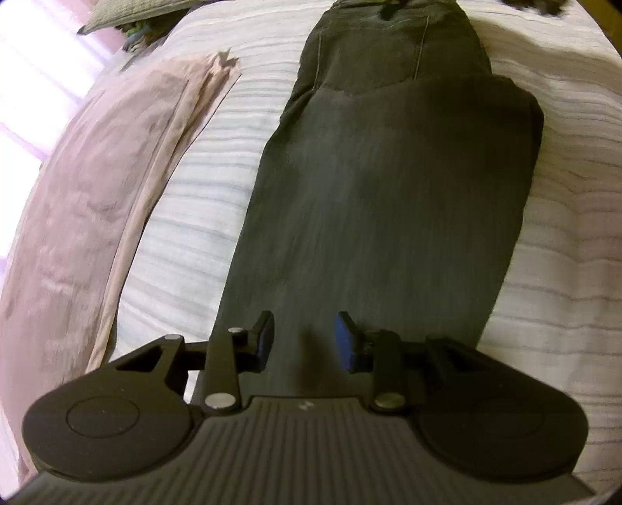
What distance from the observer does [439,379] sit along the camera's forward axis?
0.070 metres

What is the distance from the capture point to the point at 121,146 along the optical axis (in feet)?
0.913

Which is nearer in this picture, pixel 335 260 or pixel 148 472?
pixel 148 472

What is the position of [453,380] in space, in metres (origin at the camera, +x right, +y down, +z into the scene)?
(0.039, 0.032, 0.066)

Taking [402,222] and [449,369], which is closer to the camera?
[449,369]

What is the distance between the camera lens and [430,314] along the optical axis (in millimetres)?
184

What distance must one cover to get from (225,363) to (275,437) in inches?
1.44

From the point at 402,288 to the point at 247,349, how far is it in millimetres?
124

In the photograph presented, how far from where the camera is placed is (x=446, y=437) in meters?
0.047

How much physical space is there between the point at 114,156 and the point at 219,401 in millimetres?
345

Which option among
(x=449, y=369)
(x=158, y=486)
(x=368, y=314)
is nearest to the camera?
(x=158, y=486)

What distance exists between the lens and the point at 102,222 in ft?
0.895

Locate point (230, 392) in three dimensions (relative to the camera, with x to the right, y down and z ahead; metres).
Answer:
(-0.020, 0.034, 0.068)

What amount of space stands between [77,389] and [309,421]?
0.063 m

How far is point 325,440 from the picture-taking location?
0.167ft

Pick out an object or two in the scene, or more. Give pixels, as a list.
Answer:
- striped bedspread [210,218]

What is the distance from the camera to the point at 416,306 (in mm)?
187

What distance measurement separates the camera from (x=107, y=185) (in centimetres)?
27.5
